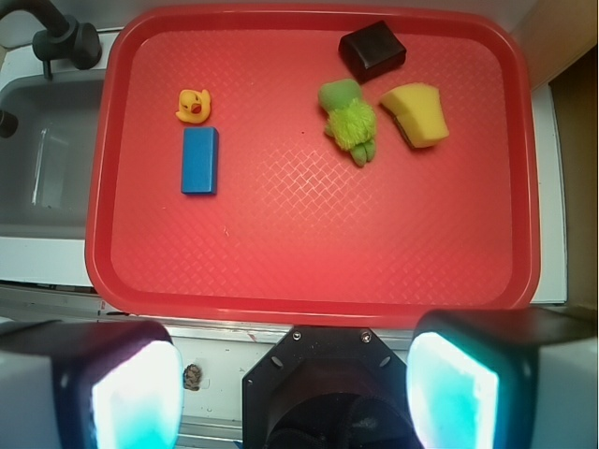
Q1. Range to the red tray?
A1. Looks like 284 mm.

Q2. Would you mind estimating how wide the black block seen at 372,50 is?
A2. Just about 53 mm.

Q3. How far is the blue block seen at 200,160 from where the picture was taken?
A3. 281 mm.

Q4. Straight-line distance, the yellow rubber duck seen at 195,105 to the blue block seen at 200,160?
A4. I get 51 mm.

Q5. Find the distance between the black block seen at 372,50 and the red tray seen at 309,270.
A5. Somewhere around 212 mm.

